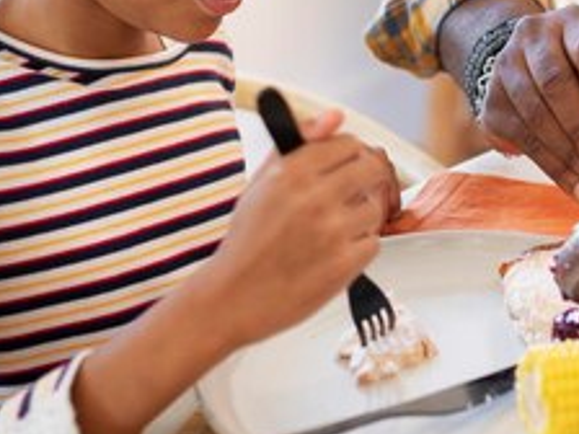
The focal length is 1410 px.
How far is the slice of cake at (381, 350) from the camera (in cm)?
104.8
